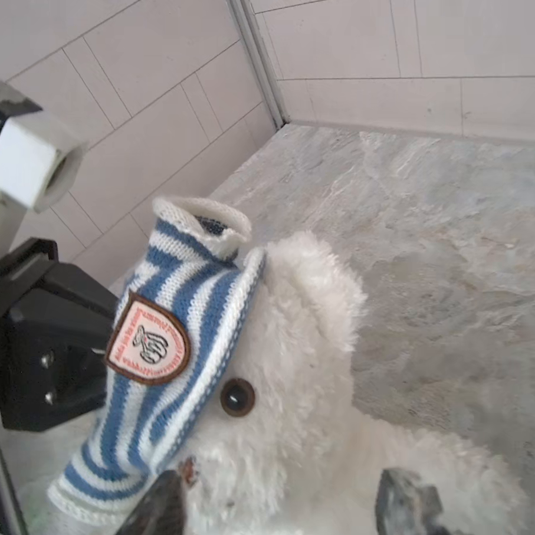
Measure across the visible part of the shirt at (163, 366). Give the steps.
Physical size ~ 5.2 cm
Opposite edges: (108, 346), (217, 386)
Size in pixels = sqrt((217 - 108)**2 + (386 - 346)**2) = 116 px
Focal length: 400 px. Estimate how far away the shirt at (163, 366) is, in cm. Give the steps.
Distance = focal length * physical size / size in pixels = 400 * 5.2 / 116 = 17.9 cm
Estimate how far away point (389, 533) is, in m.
0.084
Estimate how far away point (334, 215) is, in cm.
58.1
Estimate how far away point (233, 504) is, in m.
0.168
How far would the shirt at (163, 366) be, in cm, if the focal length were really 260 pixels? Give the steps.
Distance = focal length * physical size / size in pixels = 260 * 5.2 / 116 = 11.7 cm
